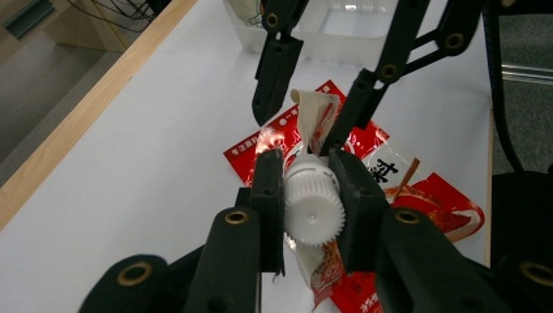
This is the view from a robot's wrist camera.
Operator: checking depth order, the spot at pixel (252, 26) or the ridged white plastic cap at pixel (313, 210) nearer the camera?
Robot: The ridged white plastic cap at pixel (313, 210)
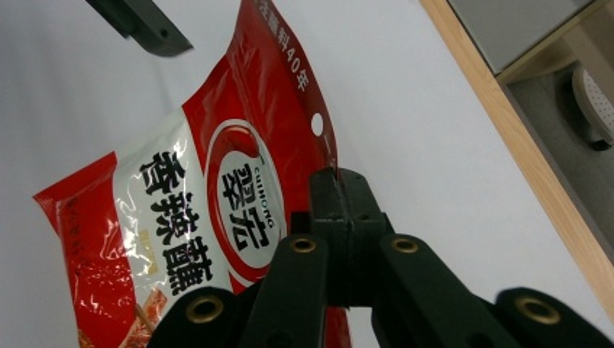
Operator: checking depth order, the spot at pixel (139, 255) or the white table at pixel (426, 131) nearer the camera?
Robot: The spot at pixel (139, 255)
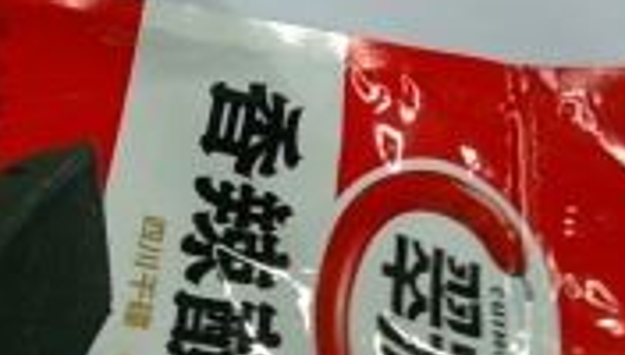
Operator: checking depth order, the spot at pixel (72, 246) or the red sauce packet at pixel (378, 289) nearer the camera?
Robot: The spot at pixel (72, 246)
